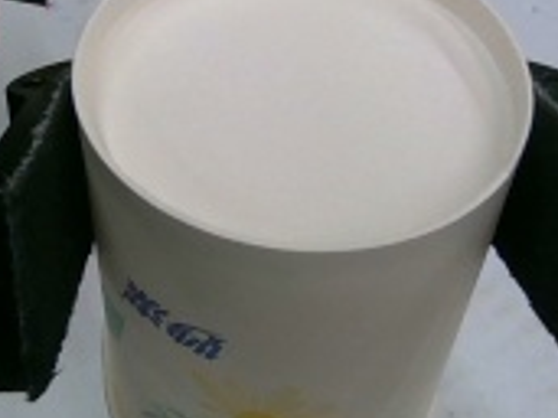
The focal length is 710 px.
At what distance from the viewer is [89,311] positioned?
11.07 inches

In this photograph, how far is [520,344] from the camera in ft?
0.914

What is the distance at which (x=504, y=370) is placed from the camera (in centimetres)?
27.1

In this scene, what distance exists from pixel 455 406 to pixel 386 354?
181 millimetres

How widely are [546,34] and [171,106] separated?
1.275 feet

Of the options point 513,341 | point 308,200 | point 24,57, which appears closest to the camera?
point 308,200

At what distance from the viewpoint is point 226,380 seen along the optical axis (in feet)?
0.309

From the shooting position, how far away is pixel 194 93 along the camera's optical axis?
89 mm

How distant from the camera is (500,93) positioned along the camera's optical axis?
0.094 m

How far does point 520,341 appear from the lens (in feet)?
0.919

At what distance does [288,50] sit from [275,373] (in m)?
0.042

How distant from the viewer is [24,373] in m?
0.082

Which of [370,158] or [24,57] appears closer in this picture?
[370,158]

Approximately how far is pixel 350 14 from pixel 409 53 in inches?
0.40

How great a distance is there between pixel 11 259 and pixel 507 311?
0.247 metres

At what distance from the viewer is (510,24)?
43.0 centimetres

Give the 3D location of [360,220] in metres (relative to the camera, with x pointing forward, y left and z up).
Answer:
(0.081, -0.009, -0.001)

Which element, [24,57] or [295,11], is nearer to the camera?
[295,11]

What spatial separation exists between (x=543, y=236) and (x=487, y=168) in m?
0.013

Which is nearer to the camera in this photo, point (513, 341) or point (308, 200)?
point (308, 200)

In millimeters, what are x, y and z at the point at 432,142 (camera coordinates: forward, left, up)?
(88, -19, 8)

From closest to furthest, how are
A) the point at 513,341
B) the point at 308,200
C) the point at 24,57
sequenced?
the point at 308,200 < the point at 513,341 < the point at 24,57

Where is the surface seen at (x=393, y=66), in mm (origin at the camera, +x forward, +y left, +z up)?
(95, -15, 19)
